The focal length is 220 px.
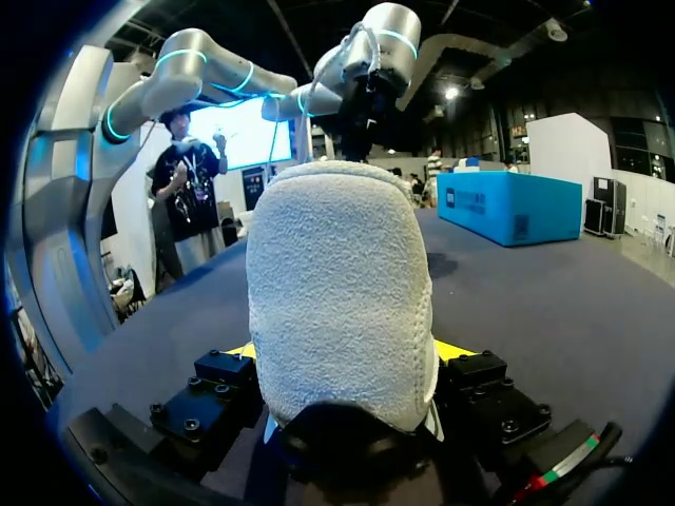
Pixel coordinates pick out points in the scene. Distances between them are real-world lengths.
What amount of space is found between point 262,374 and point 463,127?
758.9cm

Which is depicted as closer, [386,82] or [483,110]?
[386,82]

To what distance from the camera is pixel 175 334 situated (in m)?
0.18

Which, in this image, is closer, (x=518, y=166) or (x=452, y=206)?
(x=452, y=206)

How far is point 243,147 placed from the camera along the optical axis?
1.52 m

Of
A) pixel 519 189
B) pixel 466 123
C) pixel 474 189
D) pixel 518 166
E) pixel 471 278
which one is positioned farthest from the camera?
pixel 466 123

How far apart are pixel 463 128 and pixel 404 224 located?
7.53 meters

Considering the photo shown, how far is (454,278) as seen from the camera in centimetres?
25.8

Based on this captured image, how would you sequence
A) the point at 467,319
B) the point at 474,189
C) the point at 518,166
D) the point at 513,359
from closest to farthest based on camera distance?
the point at 513,359 < the point at 467,319 < the point at 474,189 < the point at 518,166

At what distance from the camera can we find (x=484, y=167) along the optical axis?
3643 mm

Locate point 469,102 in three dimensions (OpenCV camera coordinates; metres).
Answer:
(3.581, -4.766, 4.790)

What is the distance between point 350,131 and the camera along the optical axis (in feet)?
0.78

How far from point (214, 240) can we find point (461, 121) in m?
7.25

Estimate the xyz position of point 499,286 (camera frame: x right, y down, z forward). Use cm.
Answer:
(17.7, 3.2, 22.3)

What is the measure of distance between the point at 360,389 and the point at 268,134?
197.1 centimetres

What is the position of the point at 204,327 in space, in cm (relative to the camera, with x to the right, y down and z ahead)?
(-16.3, 7.5, 19.7)

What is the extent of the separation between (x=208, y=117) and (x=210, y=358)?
84.95 inches

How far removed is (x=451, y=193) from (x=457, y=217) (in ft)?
0.23

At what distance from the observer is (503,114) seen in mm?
4237

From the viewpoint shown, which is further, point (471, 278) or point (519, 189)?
point (519, 189)

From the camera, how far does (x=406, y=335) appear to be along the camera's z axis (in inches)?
2.14

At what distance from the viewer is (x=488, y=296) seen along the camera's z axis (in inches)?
8.10

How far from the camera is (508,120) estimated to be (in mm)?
4169
